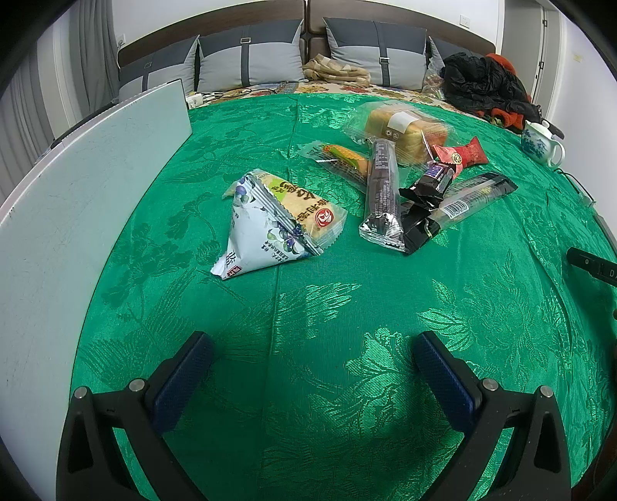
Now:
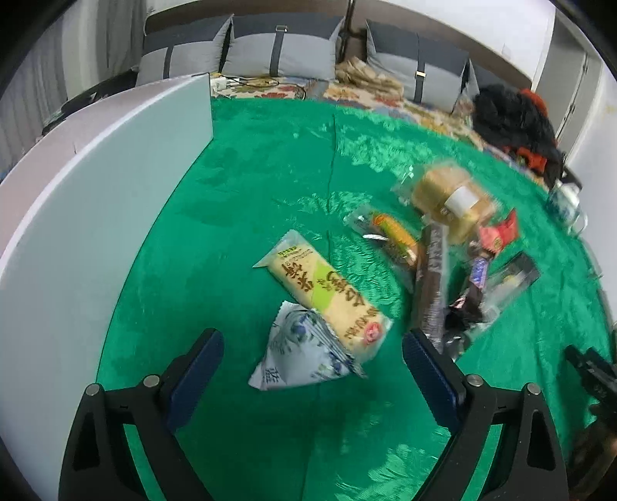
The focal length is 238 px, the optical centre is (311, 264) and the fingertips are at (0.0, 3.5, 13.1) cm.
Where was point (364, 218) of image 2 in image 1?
[315, 149]
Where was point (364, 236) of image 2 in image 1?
[317, 161]
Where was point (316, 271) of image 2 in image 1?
[271, 183]
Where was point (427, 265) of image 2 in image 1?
[374, 167]
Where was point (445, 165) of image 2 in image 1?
[392, 106]
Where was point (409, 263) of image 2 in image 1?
[361, 173]
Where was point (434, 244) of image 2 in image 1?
[379, 151]
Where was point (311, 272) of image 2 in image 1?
[266, 183]
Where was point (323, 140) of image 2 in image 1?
[286, 117]
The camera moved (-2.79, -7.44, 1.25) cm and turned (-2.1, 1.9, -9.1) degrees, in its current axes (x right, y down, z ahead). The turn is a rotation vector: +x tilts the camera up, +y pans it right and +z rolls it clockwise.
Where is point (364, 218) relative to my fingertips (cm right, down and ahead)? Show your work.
In image 1: (315, 149)
Lens distortion: too large to triangulate
Estimated depth: about 18.4 cm
Right of the camera: about 4.2 cm
Down from the camera: about -3.7 cm
Offset = (right, down, depth) - fingertips = (4.2, -3.7, 18.4) - (0.0, 3.5, 13.1) = (4.2, -7.2, 5.3) cm
Between the fingers? no
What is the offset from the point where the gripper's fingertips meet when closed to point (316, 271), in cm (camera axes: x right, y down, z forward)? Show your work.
In image 1: (271, 183)
Lens distortion: small
Without the rotation = (271, 183) rotated by (2.1, -1.9, 9.1) degrees = (277, 167)
Shift in y = 167 - 271 = -104 px
Pixels from centre = 167 - 264 = -97 px
Depth = (focal length * move down - pixels from centre * move ahead) / shift = (238 * (-7.44) - (-97) * 1.25) / (-104) = (-1770.72 - (-121.25)) / (-104) = -1649.47 / (-104) = 15.9 cm
Right of the camera = (x - centre x) * depth / focal length = (316 - 311) * 15.9 / 238 = 0.3 cm
Down from the camera = (y - centre y) * depth / focal length = (271 - 264) * 15.9 / 238 = 0.5 cm
Offset = (right, down, depth) - fingertips = (0.3, 0.5, 15.9) - (0.0, 3.5, 13.1) = (0.3, -3.0, 2.8) cm
Between the fingers? no
